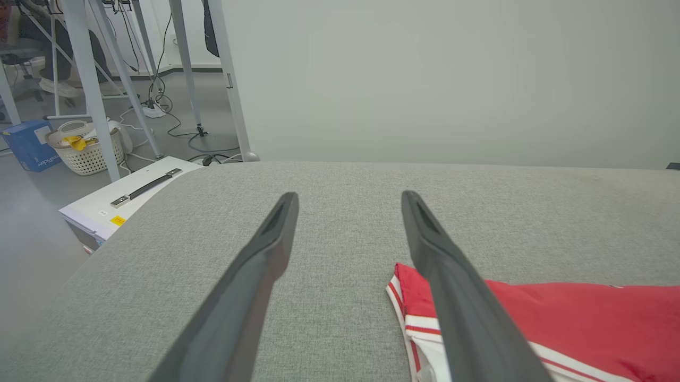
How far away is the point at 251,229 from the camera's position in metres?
0.299

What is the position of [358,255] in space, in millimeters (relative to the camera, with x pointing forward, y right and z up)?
(264, 19, -75)

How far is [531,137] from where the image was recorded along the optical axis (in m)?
0.581

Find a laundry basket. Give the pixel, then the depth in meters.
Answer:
(88, 152), 0.989 meters

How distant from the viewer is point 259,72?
1.661 feet

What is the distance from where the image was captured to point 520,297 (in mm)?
216

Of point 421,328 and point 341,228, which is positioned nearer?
point 421,328

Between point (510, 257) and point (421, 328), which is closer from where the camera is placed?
point (421, 328)

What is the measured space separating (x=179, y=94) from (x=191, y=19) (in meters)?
0.710

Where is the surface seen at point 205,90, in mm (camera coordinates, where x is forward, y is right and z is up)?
(2055, -1075, 732)

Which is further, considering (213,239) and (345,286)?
(213,239)

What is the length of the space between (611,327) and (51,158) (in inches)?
68.64

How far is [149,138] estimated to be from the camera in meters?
1.154

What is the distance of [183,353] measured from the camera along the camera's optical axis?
0.052m

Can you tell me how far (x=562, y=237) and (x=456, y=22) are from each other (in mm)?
399

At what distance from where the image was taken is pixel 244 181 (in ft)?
1.255

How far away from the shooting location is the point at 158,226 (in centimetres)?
31.3

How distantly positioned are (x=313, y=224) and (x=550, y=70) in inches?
22.40
